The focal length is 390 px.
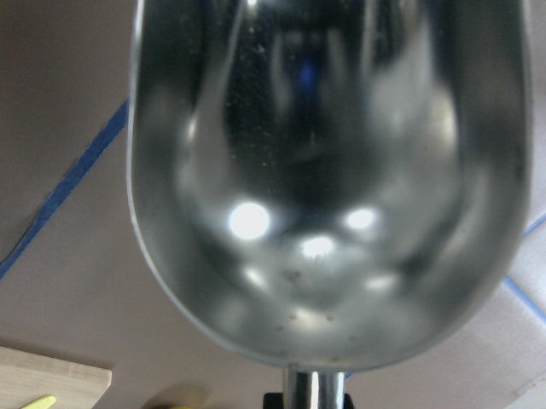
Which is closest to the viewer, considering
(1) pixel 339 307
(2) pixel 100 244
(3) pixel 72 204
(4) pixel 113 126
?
(1) pixel 339 307

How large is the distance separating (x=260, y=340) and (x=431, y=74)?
0.11m

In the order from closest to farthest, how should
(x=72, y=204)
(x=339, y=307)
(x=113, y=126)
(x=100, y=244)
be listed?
(x=339, y=307)
(x=113, y=126)
(x=72, y=204)
(x=100, y=244)

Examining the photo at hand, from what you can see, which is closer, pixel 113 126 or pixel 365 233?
pixel 365 233

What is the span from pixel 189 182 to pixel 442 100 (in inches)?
3.82

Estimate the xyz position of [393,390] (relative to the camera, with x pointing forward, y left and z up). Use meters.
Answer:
(0.559, -0.170, -0.266)

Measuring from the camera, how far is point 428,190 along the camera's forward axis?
13.5 cm

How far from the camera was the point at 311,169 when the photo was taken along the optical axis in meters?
0.13

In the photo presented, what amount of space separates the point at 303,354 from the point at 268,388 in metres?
0.41

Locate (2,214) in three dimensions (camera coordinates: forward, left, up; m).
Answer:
(0.274, 0.190, -0.008)

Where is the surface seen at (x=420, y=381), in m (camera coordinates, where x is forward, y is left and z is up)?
(0.565, -0.209, -0.256)

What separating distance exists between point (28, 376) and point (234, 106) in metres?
0.34

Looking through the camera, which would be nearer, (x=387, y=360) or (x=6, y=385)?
(x=387, y=360)

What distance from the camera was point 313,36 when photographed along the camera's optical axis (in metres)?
0.14

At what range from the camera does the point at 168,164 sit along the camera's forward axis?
13.9 centimetres

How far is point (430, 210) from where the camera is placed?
0.13 m

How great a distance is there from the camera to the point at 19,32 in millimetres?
219

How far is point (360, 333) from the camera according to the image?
0.12 metres

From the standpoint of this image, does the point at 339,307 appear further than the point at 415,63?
No

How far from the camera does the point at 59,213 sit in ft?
0.93

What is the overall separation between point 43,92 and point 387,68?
0.674 ft

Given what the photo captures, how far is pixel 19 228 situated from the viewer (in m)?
0.28

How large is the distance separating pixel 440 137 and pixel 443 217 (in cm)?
2.9
